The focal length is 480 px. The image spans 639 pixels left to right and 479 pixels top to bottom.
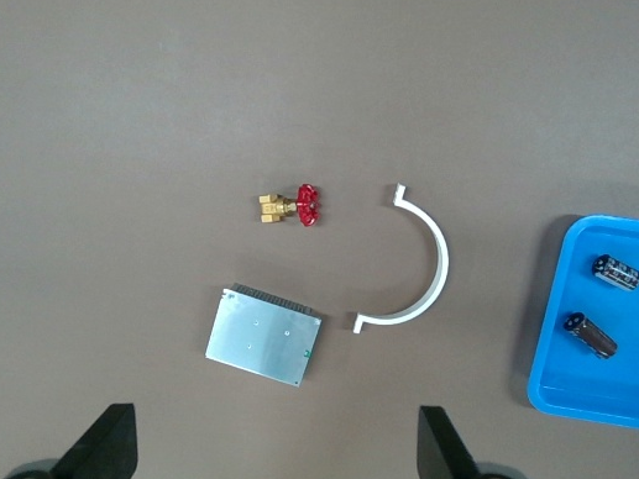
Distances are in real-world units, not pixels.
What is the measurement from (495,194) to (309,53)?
289 mm

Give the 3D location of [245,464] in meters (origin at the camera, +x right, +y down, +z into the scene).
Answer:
(-0.108, 0.327, 0.681)

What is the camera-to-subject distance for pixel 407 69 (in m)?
0.589

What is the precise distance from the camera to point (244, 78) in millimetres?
599

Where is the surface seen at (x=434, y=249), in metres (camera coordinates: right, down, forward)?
(0.148, 0.014, 0.622)

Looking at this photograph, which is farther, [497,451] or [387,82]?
[497,451]

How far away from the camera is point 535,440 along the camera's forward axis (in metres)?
0.658

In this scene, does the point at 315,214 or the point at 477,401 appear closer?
the point at 315,214

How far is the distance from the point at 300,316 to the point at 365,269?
0.343 feet

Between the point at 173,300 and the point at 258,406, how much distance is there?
19.1cm

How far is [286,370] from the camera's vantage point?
0.615 m

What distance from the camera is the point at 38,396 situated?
67.7 centimetres

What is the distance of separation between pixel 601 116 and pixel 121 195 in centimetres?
61.1

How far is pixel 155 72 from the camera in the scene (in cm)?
60.1

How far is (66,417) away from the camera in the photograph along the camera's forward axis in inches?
26.81

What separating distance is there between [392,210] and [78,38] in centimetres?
45.3

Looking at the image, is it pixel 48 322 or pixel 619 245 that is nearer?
pixel 619 245

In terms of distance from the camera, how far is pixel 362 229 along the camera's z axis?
62.1cm

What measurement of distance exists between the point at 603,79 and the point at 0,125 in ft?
2.502

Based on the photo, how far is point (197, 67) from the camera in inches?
23.57

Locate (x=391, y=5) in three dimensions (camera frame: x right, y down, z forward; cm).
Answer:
(8.5, -28.0, 57.8)
